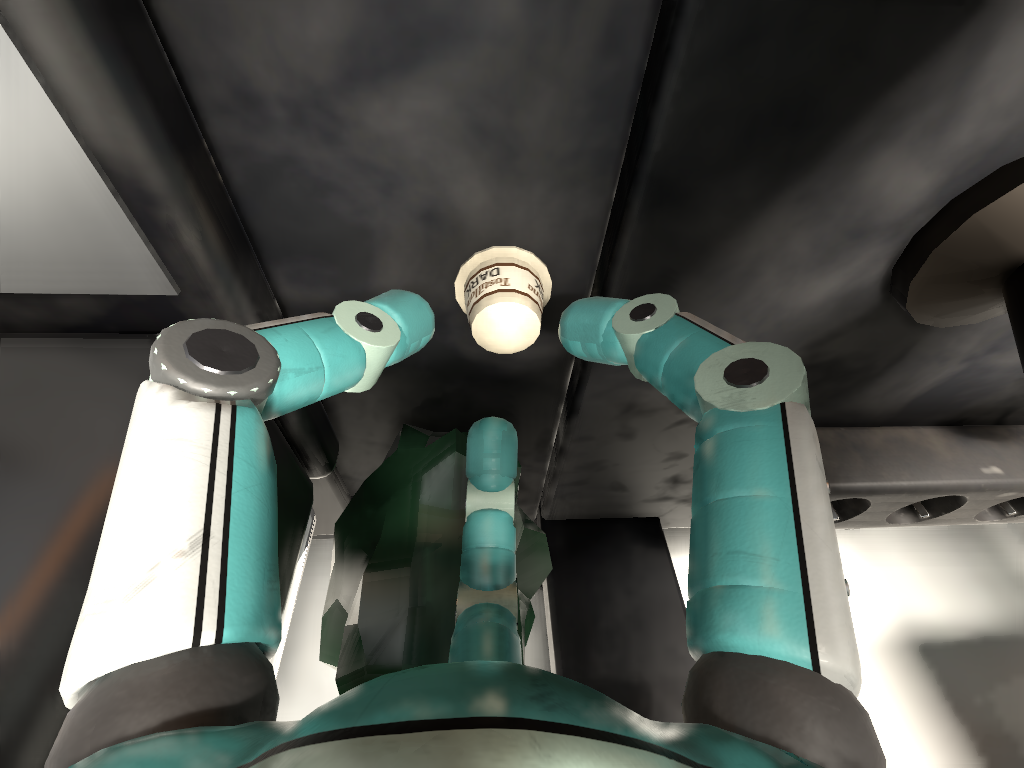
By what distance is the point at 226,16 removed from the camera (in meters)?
0.099

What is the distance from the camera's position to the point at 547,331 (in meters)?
0.179

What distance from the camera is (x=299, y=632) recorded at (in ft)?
1.046

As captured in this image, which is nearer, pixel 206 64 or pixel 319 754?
pixel 319 754

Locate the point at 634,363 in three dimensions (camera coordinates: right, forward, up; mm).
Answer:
(31, 107, 5)

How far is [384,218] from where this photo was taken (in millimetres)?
138

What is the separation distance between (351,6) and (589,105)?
62mm

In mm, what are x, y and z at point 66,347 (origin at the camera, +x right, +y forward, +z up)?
(-127, 121, 10)

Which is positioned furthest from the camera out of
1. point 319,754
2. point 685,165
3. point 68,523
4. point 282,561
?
point 282,561

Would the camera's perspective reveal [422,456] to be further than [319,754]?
Yes

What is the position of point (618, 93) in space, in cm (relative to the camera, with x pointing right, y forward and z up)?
(2.9, 11.5, 7.9)

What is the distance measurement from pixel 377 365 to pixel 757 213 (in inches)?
5.28

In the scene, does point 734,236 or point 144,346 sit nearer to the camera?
point 144,346

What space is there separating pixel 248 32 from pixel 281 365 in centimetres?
8.6

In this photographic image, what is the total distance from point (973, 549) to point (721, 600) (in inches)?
21.42

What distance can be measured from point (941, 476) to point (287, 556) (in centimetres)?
32.6

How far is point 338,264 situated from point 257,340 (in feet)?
0.271

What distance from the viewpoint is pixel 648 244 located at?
0.150 metres

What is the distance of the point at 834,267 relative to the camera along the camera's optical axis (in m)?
0.163

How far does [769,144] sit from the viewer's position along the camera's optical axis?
0.417 ft

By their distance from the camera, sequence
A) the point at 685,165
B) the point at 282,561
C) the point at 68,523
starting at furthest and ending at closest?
1. the point at 282,561
2. the point at 685,165
3. the point at 68,523

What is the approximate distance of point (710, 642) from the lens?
51 mm

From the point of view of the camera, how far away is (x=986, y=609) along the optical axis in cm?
36.0
